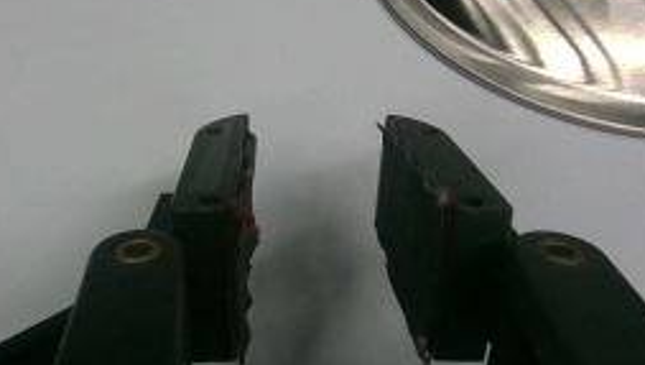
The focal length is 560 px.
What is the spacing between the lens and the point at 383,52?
154 millimetres

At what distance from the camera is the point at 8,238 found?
117 millimetres

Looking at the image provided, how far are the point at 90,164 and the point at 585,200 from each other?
0.379ft

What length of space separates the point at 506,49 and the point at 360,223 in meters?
0.066

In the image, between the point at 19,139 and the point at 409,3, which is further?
the point at 409,3

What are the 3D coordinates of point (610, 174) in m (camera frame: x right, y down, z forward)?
(0.067, -0.002, 0.138)

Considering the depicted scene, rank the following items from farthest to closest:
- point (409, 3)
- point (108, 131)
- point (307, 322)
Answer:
point (409, 3) → point (108, 131) → point (307, 322)

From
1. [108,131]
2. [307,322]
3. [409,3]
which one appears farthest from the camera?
[409,3]

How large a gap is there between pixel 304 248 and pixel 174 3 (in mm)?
87

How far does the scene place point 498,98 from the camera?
14.7 centimetres

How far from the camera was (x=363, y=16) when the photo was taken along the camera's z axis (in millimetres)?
161

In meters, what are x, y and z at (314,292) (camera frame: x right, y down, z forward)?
(-0.002, 0.023, 0.117)

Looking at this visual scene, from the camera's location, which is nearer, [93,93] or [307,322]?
[307,322]

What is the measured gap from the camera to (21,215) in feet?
0.395

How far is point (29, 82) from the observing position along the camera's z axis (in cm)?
14.0

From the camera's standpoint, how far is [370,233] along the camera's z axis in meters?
0.125

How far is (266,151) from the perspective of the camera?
5.28 inches

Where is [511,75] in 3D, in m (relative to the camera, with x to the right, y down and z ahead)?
(0.049, -0.028, 0.149)

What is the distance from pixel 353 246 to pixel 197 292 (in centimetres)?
5.5

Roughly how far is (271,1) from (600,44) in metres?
0.092

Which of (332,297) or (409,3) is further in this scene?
(409,3)

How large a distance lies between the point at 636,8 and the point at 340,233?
0.368 feet

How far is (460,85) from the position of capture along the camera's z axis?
149 mm
